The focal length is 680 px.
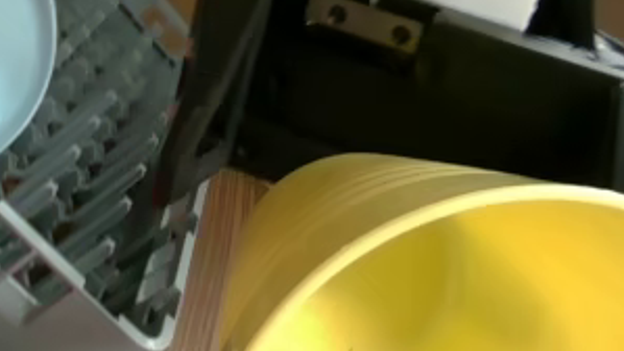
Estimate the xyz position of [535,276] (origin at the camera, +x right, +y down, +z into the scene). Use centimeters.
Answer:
(4.2, 1.9, 13.7)

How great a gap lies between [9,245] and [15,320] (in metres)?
0.048

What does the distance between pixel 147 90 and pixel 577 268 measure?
2.194ft

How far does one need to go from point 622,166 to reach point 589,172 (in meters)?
0.017

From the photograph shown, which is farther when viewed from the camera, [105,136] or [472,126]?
[105,136]

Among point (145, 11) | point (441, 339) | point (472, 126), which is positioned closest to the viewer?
point (441, 339)

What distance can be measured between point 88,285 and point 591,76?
36.7 cm

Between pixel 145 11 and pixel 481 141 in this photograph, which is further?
pixel 145 11

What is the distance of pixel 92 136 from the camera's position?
611mm

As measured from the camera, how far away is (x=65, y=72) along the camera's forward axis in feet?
2.090

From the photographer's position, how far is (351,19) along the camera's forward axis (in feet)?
0.667

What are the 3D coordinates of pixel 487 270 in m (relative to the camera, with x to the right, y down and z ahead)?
(0.035, 0.019, 0.146)

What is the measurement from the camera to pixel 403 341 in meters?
0.158

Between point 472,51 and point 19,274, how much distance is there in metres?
0.281

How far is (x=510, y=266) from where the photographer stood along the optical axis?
14.1cm

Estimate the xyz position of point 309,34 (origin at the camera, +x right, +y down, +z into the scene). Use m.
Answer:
(-0.001, -0.043, 0.208)

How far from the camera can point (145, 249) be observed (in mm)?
495

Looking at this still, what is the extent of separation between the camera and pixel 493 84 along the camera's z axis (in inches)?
7.63

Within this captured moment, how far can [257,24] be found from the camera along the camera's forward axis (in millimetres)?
171

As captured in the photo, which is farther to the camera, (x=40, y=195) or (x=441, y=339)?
(x=40, y=195)

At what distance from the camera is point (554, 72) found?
0.188 metres

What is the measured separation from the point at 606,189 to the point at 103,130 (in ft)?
1.786

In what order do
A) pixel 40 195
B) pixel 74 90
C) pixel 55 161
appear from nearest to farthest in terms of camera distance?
pixel 40 195
pixel 55 161
pixel 74 90
